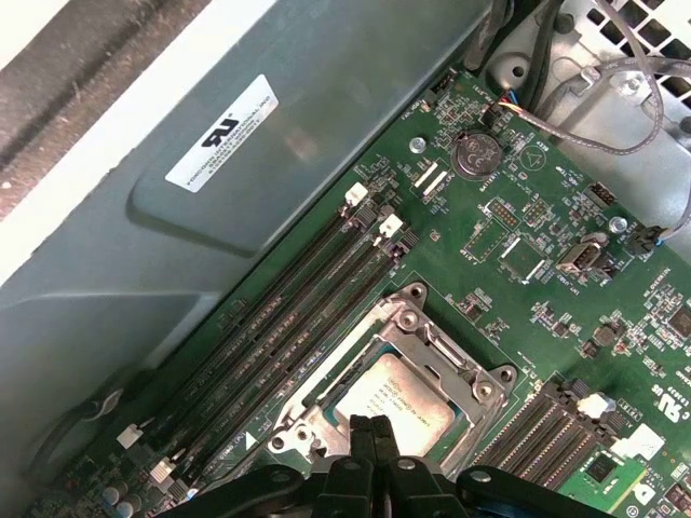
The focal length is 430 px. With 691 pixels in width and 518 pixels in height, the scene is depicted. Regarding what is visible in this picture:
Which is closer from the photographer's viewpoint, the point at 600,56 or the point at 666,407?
the point at 666,407

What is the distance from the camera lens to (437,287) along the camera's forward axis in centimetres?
19.9

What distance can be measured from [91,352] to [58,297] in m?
0.052

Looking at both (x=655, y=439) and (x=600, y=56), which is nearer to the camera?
(x=655, y=439)

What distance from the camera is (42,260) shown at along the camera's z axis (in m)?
0.077

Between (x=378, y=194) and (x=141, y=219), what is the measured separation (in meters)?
0.127

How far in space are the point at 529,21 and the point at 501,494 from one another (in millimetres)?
229

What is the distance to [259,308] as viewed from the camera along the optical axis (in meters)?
0.195

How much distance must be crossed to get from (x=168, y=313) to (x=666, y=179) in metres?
0.246

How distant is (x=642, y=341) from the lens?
195 mm

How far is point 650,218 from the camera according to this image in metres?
0.214

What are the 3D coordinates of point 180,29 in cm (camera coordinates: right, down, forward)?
(-2.1, -3.0, 5.3)

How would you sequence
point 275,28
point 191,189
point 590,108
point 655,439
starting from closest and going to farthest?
point 275,28 < point 191,189 < point 655,439 < point 590,108

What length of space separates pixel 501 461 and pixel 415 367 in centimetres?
5.8

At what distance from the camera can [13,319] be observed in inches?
3.39

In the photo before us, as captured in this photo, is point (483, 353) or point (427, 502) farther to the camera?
point (483, 353)

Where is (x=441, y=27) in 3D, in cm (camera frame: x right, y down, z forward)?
(3.7, -9.1, 16.3)

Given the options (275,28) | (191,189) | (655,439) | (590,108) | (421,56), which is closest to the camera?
(275,28)

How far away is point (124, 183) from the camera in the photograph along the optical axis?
78 mm

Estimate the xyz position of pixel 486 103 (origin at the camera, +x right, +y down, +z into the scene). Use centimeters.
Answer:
(6.8, -7.8, 20.4)

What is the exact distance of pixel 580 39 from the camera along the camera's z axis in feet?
0.728

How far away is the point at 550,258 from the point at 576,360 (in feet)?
0.160

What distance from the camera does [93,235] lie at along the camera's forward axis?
83mm
